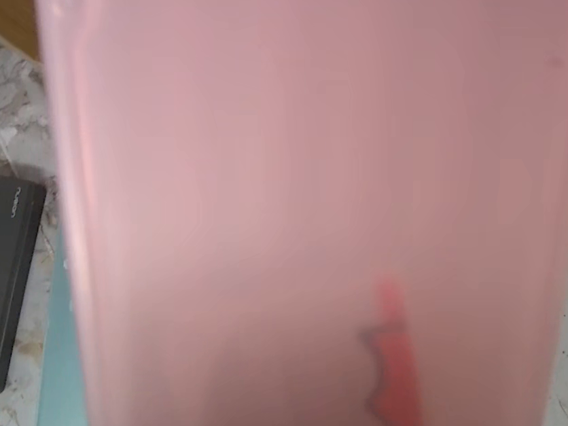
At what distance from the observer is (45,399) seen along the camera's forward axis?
1.433ft

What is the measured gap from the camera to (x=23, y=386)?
0.462m

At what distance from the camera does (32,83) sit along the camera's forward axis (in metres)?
0.507

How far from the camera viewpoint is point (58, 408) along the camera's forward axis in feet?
1.422

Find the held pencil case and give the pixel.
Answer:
[309,128]

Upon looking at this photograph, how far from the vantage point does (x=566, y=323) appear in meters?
0.395
